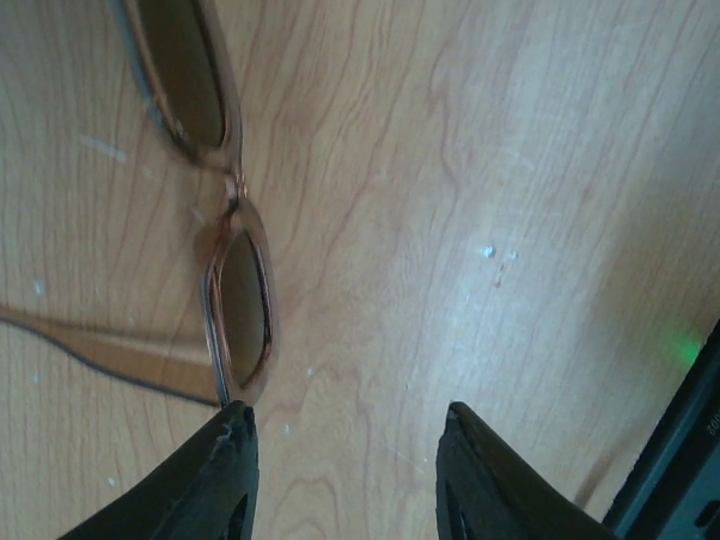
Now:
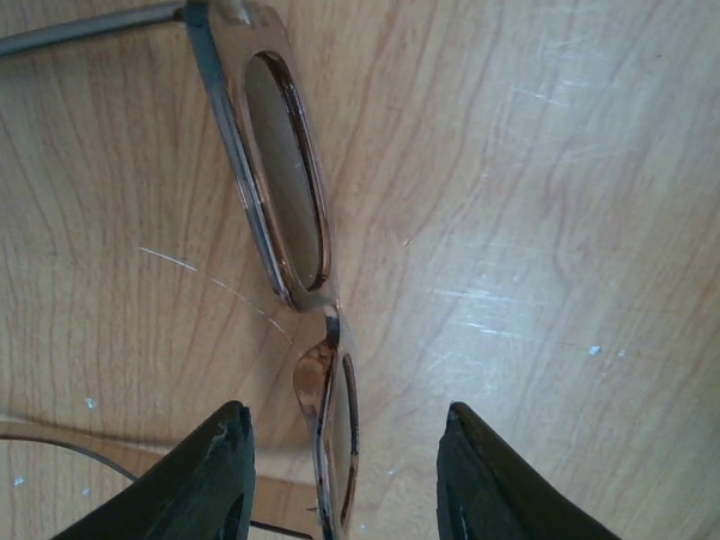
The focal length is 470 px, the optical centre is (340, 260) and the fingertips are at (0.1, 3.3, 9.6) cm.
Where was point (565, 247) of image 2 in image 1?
[451, 147]
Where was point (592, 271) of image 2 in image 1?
[478, 172]
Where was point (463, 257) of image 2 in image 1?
[360, 153]
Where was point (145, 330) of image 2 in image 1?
[84, 217]
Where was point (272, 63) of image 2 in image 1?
out of view
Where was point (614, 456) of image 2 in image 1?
[517, 365]
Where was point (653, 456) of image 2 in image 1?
[554, 366]
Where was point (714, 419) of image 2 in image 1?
[608, 328]
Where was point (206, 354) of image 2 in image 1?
[138, 242]
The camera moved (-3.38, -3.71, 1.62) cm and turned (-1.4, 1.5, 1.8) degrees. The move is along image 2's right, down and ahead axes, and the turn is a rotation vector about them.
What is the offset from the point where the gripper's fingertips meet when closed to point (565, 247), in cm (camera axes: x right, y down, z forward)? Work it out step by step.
In image 1: (451, 147)
Lens distortion: small
Corrected for the turn = (451, 147) rotated by (1.4, -1.5, -1.8) degrees = (435, 132)
Parallax in x = 435 - 565 = -130 px
Pixels from centre = 435 - 340 = 95 px
Depth = (focal length * move right - pixels from centre * move ahead) / parallax = (470 * (-3.38) - 95 * 1.62) / (-130) = (-1588.6 - 153.9) / (-130) = -1742.5 / (-130) = 13.4 cm
Right of the camera = (x - centre x) * depth / focal length = (565 - 340) * 13.4 / 470 = 6.4 cm
Down from the camera = (y - centre y) * depth / focal length = (247 - 260) * 13.4 / 470 = -0.4 cm
From the fingertips = (right, down, depth) - fingertips = (6.4, -0.4, 13.4) - (0.1, 3.3, 9.6) = (6.3, -3.7, 3.8) cm
If I closed now, would that point be between the fingertips? no
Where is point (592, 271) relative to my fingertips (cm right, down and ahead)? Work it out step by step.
In image 1: (478, 172)
Lens distortion: small
Corrected for the turn = (478, 172) rotated by (1.4, -1.5, -1.8) degrees = (462, 157)
Parallax in x = 462 - 592 = -130 px
Pixels from centre = 462 - 340 = 122 px
Depth = (focal length * move right - pixels from centre * move ahead) / parallax = (470 * (-3.38) - 122 * 1.62) / (-130) = (-1588.6 - 197.64) / (-130) = -1786.24 / (-130) = 13.7 cm
Right of the camera = (x - centre x) * depth / focal length = (592 - 340) * 13.7 / 470 = 7.3 cm
Down from the camera = (y - centre y) * depth / focal length = (271 - 260) * 13.7 / 470 = 0.3 cm
From the fingertips = (right, down, depth) - fingertips = (7.3, 0.3, 13.7) - (0.1, 3.3, 9.6) = (7.2, -3.0, 4.1) cm
If I closed now, would that point be between the fingertips? no
